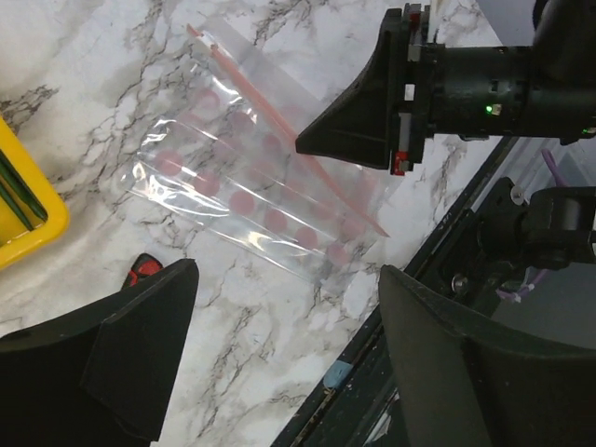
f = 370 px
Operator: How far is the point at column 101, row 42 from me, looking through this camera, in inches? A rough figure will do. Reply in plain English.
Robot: It's roughly 13 in from the lens.
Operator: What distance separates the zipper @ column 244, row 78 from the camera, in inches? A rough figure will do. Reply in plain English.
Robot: That's 15 in.
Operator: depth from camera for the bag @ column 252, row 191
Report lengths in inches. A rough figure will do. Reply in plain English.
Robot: Roughly 15 in.
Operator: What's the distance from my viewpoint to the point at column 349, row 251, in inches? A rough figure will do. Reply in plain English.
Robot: Looks like 17 in.
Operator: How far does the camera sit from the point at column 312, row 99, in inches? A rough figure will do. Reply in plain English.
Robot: Approximately 16 in.
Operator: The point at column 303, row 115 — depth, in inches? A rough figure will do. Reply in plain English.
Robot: It's about 16 in away.
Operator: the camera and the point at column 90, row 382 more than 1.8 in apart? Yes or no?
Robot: Yes.
